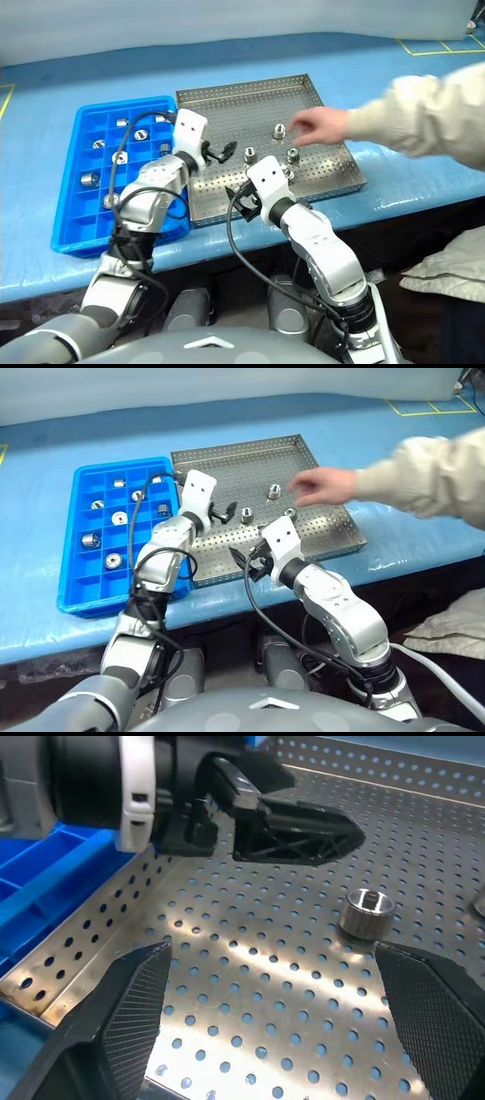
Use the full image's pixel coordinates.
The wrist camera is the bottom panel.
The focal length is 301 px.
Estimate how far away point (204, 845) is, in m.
0.14
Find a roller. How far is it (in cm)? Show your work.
Pixel: (365, 913)
Edges: (360, 939), (374, 890)
Span in the image = sqrt((374 - 360)^2 + (939 - 890)^2) = 51 px
Real span ≈ 3.8 cm
Distance = focal length * real span / span in the image = 301 * 3.8 / 51 = 22.4 cm
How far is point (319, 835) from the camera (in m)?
0.15
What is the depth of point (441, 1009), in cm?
6.9
